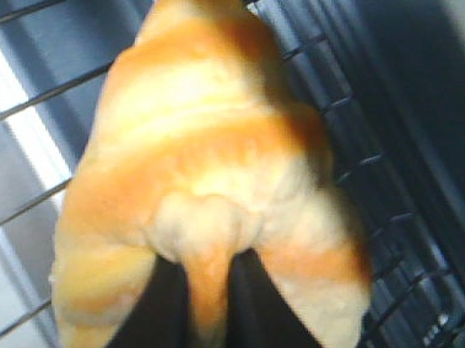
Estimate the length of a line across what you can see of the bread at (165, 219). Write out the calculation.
Real size ≈ 6.4 cm
Opposite edges: (55, 259), (330, 160)
Apparent size = √((330 − 55)² + (259 − 160)²) = 292 px
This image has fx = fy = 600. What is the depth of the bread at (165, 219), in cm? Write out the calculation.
Distance = focal length × real size ÷ apparent size = 600 × 6.4 ÷ 292 = 13.2 cm
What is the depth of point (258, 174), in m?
0.121
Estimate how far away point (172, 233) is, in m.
0.112
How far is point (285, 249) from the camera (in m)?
0.121
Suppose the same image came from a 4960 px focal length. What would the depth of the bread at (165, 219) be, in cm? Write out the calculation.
Distance = focal length × real size ÷ apparent size = 4960 × 6.4 ÷ 292 = 108.7 cm
